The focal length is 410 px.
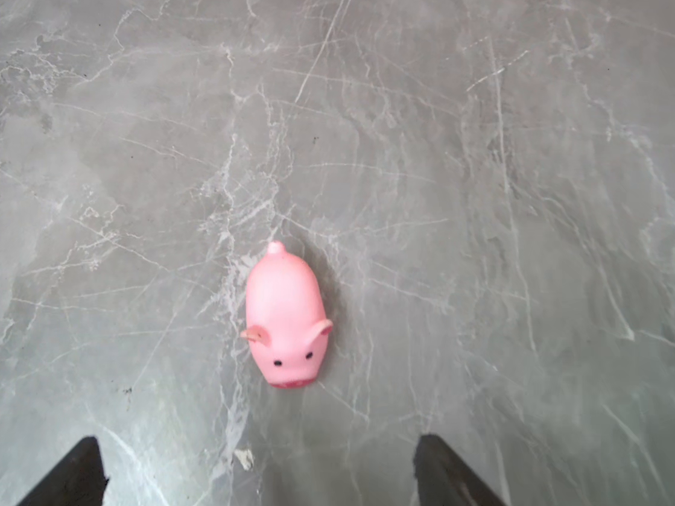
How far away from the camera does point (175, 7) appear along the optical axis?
0.751ft

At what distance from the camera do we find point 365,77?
0.217 metres

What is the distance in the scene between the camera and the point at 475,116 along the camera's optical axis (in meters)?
0.213

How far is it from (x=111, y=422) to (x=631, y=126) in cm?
26.1

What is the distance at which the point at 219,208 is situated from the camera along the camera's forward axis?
18.6 cm

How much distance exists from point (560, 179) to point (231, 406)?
0.171 meters

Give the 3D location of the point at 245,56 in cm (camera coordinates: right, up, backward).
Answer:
(-5.2, 10.4, -21.9)

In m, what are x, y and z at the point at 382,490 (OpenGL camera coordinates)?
(0.014, -0.078, -0.155)

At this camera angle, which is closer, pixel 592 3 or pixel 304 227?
pixel 304 227

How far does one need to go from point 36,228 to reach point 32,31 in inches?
5.27

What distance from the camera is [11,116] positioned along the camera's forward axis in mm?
196

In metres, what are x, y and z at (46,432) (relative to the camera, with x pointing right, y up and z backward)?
(-0.117, -0.068, -0.148)

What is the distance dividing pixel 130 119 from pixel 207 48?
0.060m

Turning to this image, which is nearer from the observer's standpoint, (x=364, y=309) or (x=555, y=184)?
(x=364, y=309)

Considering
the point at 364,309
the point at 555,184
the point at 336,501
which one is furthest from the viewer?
the point at 555,184

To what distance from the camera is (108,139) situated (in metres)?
0.195

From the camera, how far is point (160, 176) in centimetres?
19.0

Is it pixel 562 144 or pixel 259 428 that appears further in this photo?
pixel 562 144

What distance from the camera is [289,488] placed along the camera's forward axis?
5.96 inches

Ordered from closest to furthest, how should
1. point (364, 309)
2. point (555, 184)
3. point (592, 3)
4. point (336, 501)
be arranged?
1. point (336, 501)
2. point (364, 309)
3. point (555, 184)
4. point (592, 3)

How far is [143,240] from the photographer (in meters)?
0.178

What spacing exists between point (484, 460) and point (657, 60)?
0.664ft

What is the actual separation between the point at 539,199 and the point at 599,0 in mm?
125
